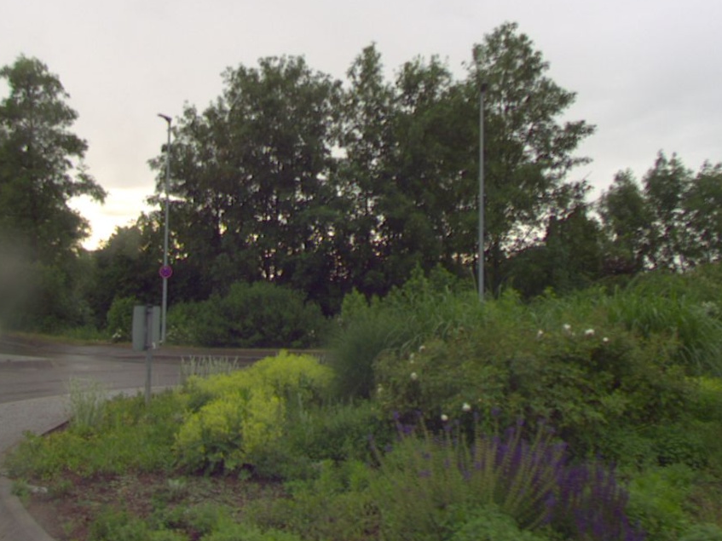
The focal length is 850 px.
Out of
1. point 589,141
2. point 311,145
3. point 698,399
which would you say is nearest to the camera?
point 698,399

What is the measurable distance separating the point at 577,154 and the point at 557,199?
125 inches

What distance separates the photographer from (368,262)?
3095cm

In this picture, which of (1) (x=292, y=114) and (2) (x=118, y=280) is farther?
(2) (x=118, y=280)

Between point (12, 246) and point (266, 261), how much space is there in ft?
38.6

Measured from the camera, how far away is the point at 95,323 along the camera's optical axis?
39.6m

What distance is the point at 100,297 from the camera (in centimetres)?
3922

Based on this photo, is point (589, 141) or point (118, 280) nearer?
point (589, 141)

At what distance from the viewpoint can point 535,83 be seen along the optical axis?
110 ft

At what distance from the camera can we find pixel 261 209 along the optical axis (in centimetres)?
3197

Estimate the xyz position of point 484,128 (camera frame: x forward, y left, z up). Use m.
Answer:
(33.48, -4.60, 5.30)

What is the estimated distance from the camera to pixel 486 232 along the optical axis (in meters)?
30.3

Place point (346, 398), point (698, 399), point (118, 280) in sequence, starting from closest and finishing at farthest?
point (698, 399) < point (346, 398) < point (118, 280)

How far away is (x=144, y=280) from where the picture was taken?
36.7m

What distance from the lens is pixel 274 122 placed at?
30909mm

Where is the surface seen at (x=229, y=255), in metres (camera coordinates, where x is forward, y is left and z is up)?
(31.04, 4.86, 0.54)

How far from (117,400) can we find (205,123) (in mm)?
25943

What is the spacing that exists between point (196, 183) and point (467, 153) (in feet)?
34.8

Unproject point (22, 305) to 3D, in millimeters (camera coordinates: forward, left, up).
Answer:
(33047, 13719, -1402)

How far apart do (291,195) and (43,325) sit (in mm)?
11108

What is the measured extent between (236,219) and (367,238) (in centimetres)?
510

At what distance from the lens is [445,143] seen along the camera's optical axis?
3320cm
